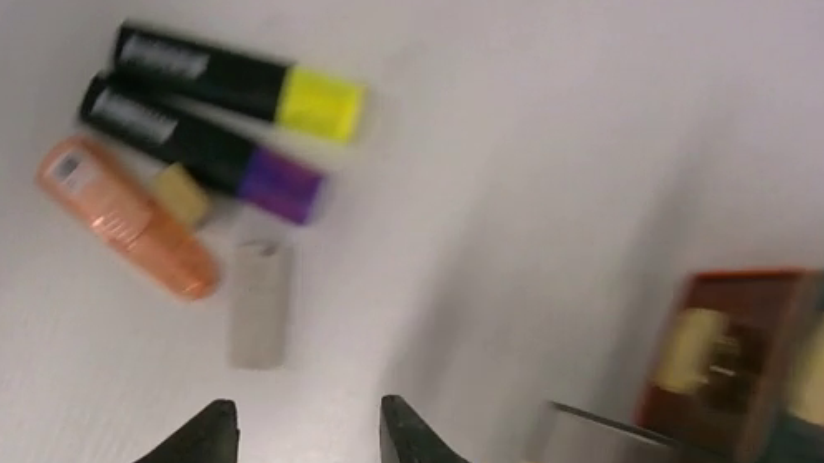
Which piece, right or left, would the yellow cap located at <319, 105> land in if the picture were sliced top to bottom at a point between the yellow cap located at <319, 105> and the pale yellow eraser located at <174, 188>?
right
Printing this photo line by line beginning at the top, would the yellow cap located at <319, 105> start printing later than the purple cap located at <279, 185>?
no
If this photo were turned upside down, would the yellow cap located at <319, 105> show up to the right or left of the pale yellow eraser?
left
